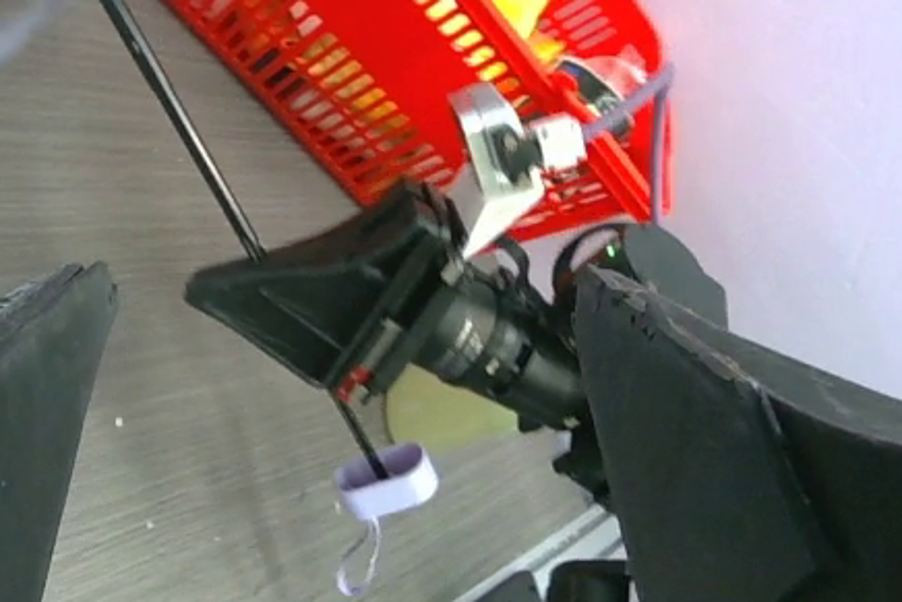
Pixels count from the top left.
1. I'd like the distance from the camera to the handle at pixel (x=387, y=472).
a: 94.8 centimetres
b: 208.0 centimetres
c: 43.2 centimetres
d: 19.7 centimetres
c: 43.2 centimetres
2. How far do I need to slide sideways to line up with the handle at pixel (x=387, y=472)?
right: 2.0 centimetres
